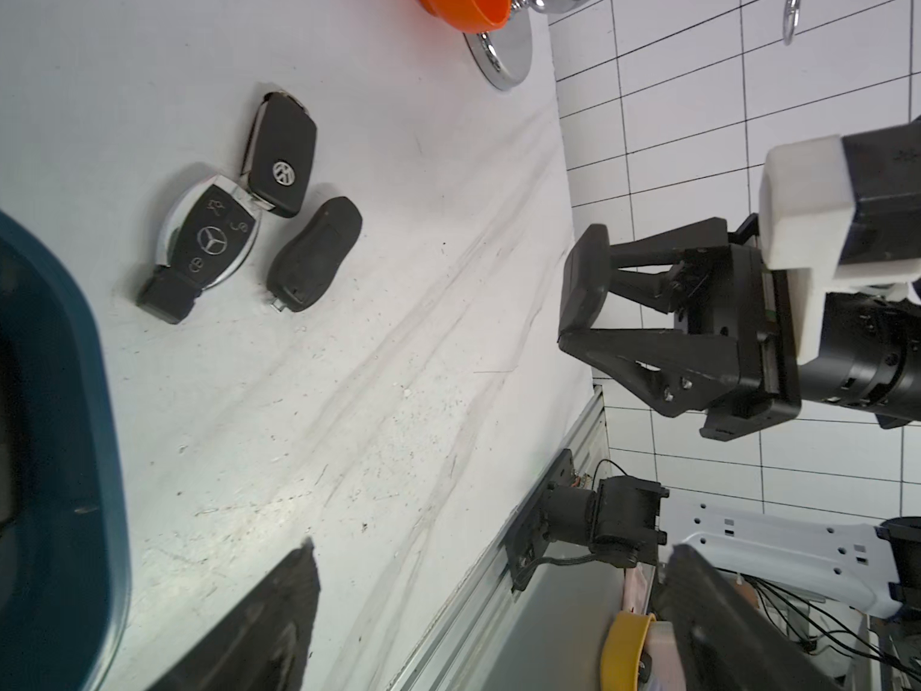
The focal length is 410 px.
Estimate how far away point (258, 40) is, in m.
0.25
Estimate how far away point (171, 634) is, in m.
0.21
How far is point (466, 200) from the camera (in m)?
0.42
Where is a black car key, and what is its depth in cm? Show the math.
Location: (306, 264)
Edge pixels: (273, 305), (358, 209)
Apparent size = √((358 - 273)² + (305 - 209)²) = 128 px
Physical size ≈ 8.5 cm
Depth = focal length · physical size / apparent size = 410 · 8.5 / 128 = 27.2 cm
